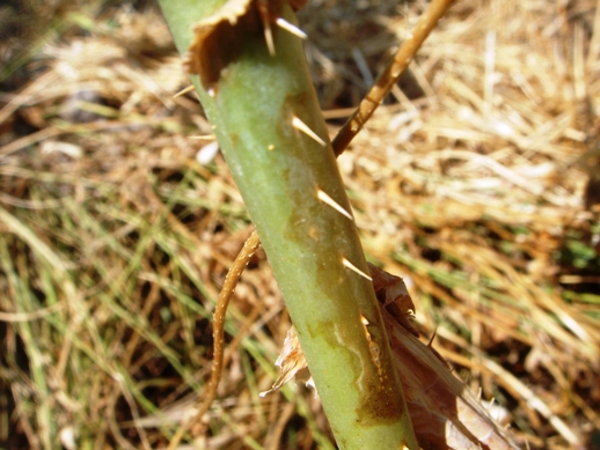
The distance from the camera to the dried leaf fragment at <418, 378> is 17 cm.
